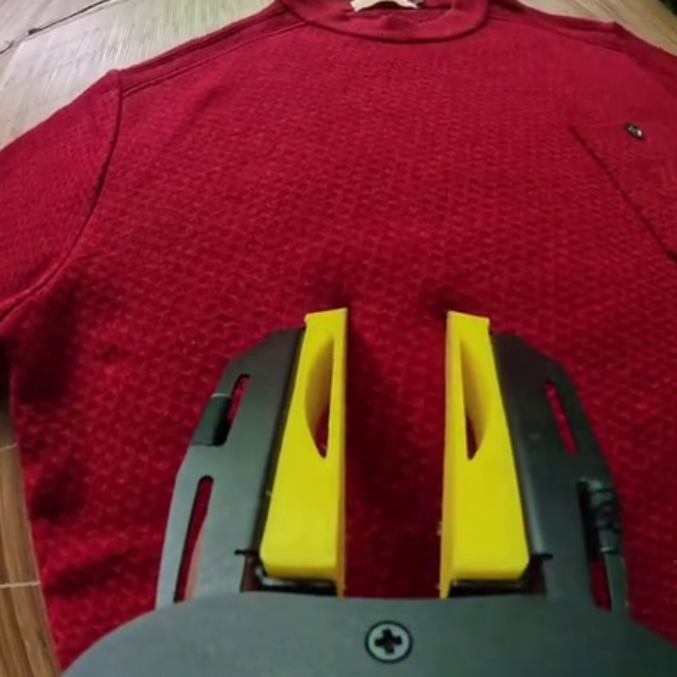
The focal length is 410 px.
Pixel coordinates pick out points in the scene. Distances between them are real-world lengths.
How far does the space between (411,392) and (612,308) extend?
11.4cm

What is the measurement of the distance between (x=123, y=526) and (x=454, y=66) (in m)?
0.343

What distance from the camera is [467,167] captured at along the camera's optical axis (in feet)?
0.704

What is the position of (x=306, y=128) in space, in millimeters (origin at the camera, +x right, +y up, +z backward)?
(-22, 125, -227)

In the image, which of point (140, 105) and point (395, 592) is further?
point (140, 105)

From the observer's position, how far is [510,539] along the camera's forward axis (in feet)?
0.210

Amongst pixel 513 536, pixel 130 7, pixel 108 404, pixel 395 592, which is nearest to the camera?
pixel 513 536

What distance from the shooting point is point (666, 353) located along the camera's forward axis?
0.164 m

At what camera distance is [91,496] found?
0.486 feet

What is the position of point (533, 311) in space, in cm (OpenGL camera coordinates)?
(9.0, 1.2, -17.6)

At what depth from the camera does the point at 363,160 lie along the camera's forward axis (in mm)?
217

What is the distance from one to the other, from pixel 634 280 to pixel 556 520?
18.0 cm

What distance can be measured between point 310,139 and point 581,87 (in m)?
0.229

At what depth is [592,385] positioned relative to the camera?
16.2 centimetres

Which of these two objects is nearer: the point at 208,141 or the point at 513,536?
the point at 513,536

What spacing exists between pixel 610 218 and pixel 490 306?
0.109m

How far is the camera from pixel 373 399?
16.4 cm

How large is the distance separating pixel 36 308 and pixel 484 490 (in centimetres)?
20.6

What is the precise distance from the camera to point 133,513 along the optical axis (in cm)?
14.7

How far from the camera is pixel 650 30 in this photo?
0.333 m

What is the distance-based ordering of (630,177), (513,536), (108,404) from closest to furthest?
(513,536), (108,404), (630,177)

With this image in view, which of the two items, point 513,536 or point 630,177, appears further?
point 630,177

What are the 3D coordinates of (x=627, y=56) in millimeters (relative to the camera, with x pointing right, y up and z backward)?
(280, 285, -283)
